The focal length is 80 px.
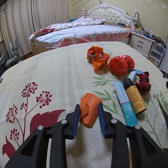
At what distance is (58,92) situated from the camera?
0.164 meters

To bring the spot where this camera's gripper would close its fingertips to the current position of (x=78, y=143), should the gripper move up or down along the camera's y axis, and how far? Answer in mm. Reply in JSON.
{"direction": "down", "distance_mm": 48}

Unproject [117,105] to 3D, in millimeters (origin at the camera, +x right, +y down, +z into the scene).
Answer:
(62, 39, 132)

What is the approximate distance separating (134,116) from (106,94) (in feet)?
0.231

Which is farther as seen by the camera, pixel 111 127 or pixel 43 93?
pixel 43 93

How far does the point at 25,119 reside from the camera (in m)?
0.120

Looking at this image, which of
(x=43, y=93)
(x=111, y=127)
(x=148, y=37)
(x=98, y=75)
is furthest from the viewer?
(x=148, y=37)

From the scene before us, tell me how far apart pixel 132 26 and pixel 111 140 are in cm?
231.9

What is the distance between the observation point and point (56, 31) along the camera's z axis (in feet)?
3.157

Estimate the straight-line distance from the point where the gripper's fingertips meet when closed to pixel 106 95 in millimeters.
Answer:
45

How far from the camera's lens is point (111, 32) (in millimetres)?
840

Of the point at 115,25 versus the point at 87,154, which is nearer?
the point at 87,154

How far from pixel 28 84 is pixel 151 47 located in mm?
2014

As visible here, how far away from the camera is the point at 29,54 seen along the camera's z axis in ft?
7.011

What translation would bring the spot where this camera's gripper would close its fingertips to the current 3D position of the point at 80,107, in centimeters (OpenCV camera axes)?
(-1.3, -0.1, -0.4)

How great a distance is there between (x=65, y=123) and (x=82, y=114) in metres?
0.045

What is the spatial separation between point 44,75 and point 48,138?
18.4cm

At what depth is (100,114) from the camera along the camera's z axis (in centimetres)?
9.2

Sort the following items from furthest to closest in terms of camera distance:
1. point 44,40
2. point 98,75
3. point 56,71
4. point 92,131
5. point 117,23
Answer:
point 117,23 → point 44,40 → point 56,71 → point 98,75 → point 92,131

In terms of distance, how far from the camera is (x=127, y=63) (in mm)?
174

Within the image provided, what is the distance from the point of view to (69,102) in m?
0.145

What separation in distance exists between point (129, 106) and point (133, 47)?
1.910 metres

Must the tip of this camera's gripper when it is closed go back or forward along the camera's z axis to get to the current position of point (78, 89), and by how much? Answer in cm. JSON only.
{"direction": "forward", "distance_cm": 3.7}

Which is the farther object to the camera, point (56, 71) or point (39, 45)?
point (39, 45)

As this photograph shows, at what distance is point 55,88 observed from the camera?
0.173 meters

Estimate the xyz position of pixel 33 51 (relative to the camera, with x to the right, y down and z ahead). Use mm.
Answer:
(-1335, -860, 1642)

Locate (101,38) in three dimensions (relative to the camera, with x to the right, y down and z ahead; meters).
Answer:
(0.180, -0.499, 0.749)
